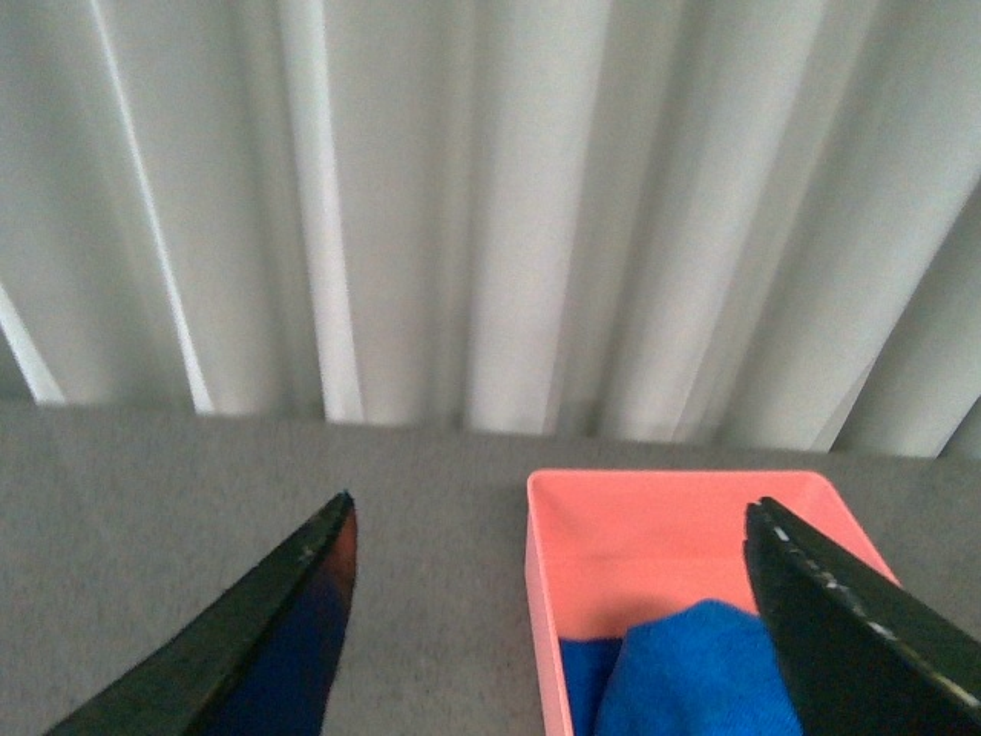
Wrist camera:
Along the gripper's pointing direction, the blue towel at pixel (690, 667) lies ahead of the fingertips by 157 mm.
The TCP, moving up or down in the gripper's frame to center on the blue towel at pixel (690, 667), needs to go 272 mm down.
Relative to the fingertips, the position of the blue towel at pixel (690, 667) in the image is lower.
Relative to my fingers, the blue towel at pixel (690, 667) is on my right.
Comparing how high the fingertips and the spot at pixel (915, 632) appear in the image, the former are higher.
